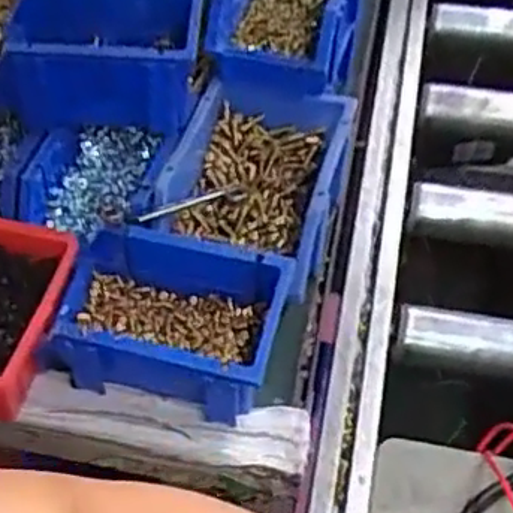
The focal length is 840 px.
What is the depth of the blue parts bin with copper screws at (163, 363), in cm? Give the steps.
Edges: (62, 300), (272, 352)
True span ≈ 15.0 cm
Apparent span = √((272 − 62)² + (352 − 300)²) = 216 px
Distance = focal length × true span ÷ apparent span = 840 × 15.0 ÷ 216 = 58.3 cm
